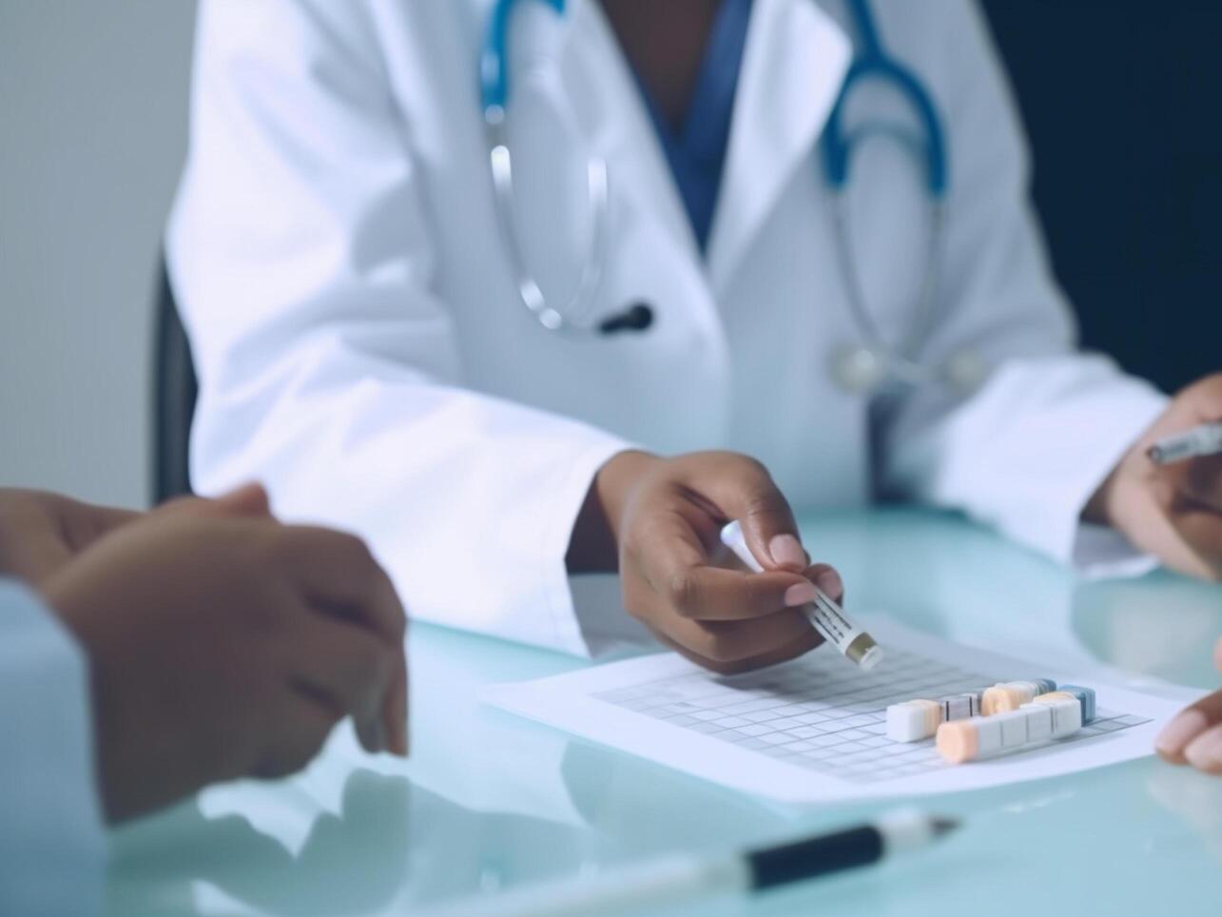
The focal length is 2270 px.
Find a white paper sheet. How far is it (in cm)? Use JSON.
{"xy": [821, 718], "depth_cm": 88.2}
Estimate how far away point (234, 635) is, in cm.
70.9
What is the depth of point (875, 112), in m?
1.423
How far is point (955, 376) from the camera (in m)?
1.415
